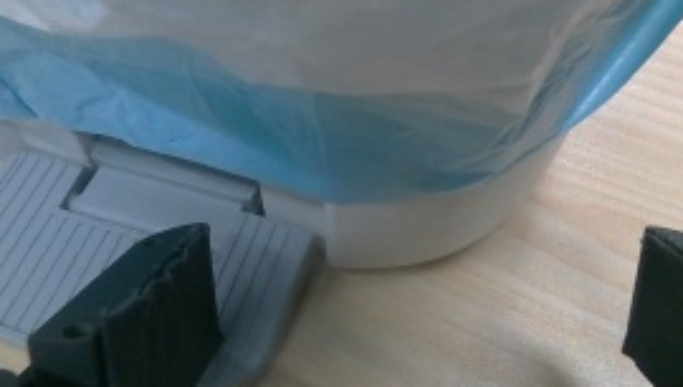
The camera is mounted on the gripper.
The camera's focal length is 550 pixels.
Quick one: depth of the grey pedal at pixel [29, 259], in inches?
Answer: About 3.8 inches.
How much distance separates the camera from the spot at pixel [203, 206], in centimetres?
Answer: The camera is 10.3 centimetres from the spot at pixel [203, 206].
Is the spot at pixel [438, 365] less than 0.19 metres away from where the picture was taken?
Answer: yes
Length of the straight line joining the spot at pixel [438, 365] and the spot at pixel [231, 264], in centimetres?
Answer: The distance is about 4.9 centimetres.
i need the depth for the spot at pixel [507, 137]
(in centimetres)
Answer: Around 7.9 centimetres.
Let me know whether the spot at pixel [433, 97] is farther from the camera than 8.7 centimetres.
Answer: no
